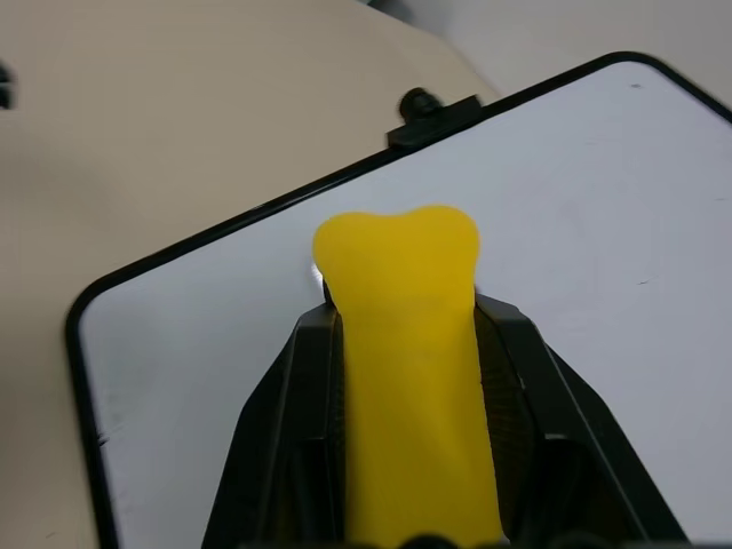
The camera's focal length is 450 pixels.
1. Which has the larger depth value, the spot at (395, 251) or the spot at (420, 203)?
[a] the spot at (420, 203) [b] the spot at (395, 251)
a
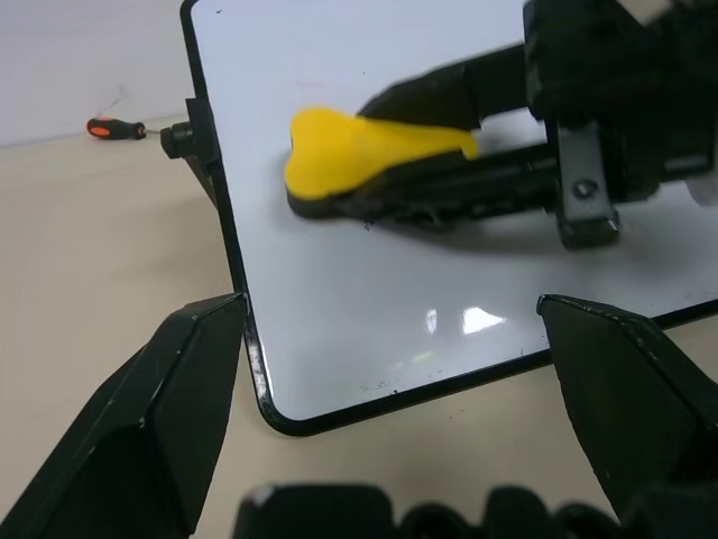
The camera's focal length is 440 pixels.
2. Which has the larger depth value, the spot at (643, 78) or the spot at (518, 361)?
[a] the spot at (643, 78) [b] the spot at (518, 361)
b
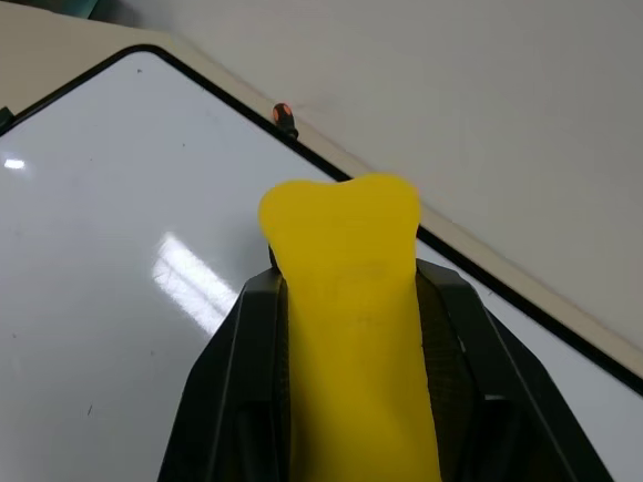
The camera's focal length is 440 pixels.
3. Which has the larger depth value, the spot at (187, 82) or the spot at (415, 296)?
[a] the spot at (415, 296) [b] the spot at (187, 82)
b
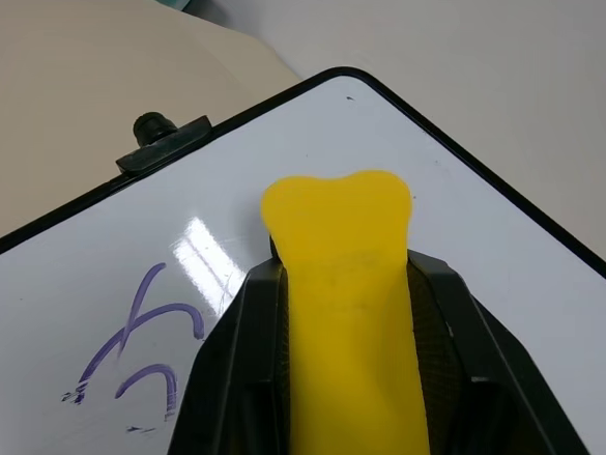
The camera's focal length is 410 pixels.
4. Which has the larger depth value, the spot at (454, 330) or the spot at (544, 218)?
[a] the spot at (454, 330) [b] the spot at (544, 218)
b
